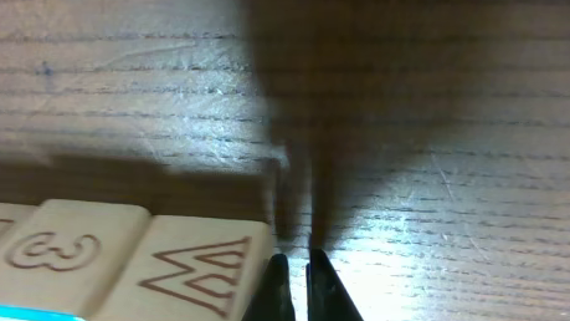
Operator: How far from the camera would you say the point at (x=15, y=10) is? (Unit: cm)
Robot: 7.6cm, roughly.
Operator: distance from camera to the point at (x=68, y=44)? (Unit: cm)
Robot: About 7.8cm from the camera.
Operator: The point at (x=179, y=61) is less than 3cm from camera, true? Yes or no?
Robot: No
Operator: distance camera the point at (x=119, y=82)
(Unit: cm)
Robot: 8.1cm.
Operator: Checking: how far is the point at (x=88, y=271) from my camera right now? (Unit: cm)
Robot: Around 8.6cm.
